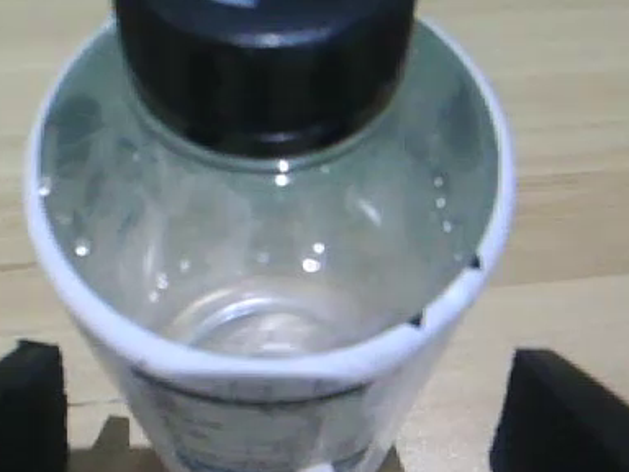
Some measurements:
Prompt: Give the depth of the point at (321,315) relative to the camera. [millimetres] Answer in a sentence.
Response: The camera sees the point at (321,315) at a depth of 96 millimetres.

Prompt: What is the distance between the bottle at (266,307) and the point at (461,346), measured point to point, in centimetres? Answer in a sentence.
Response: In the real scene, the bottle at (266,307) and the point at (461,346) are separated by 17 centimetres, point to point.

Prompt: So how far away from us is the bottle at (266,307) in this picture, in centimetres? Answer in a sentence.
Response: In camera coordinates, the bottle at (266,307) has a depth of 10 centimetres.

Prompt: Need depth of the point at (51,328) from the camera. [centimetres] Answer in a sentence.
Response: The point at (51,328) has a depth from the camera of 25 centimetres.

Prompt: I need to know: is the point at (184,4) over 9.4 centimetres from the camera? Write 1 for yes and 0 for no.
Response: 0

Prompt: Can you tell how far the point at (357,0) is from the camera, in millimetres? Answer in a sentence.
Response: Along the camera's viewing axis, the point at (357,0) is 71 millimetres out.

